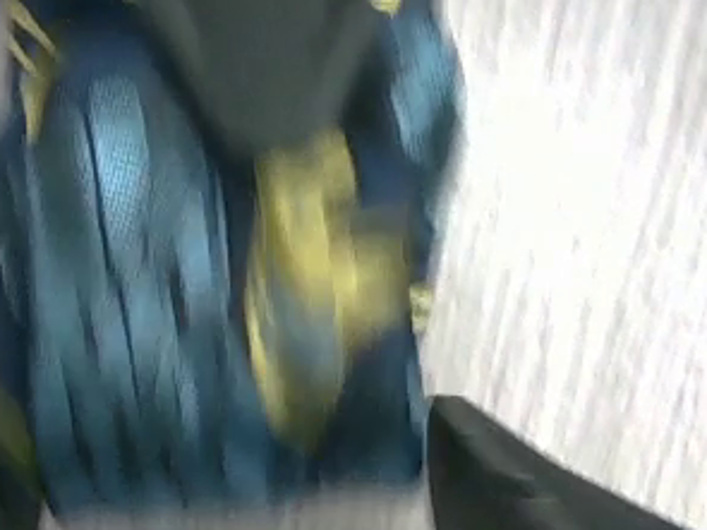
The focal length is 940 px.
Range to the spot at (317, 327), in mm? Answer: About 107 mm.
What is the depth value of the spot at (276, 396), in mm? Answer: Close to 108 mm.
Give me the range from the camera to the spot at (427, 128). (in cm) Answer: Depth: 11 cm.
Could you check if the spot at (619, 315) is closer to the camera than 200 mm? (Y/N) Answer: Y.
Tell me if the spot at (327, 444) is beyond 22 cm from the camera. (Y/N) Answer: N.
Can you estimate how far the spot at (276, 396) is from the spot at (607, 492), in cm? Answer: The distance is about 4 cm.
